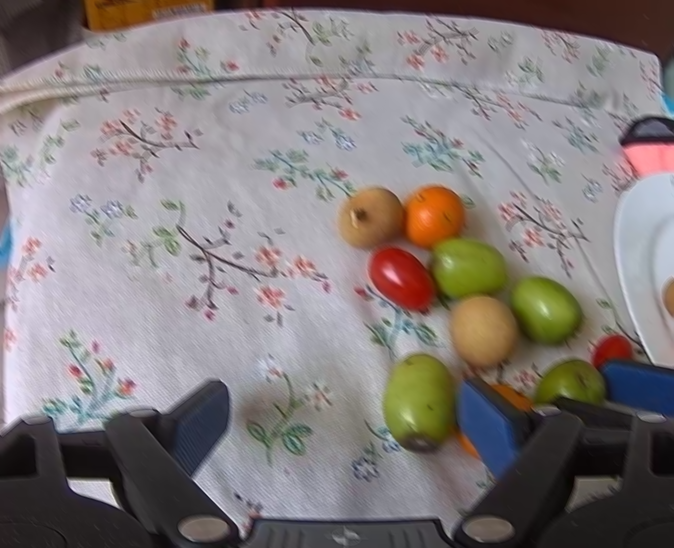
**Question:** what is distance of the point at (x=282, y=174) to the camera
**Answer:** about 0.237 metres

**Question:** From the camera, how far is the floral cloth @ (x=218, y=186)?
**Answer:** about 0.227 metres

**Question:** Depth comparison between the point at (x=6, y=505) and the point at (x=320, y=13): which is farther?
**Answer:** the point at (x=320, y=13)

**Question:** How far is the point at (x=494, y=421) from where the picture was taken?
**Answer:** about 0.116 metres

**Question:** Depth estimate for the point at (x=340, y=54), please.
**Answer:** about 0.293 metres

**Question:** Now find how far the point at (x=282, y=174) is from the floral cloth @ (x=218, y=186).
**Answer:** about 0.033 metres

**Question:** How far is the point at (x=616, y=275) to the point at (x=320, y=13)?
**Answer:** about 0.246 metres

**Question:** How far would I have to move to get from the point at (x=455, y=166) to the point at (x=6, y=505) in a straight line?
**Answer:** about 0.257 metres

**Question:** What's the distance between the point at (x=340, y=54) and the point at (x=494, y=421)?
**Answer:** about 0.256 metres

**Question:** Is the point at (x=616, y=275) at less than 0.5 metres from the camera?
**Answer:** yes

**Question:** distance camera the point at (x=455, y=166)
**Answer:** about 0.263 metres

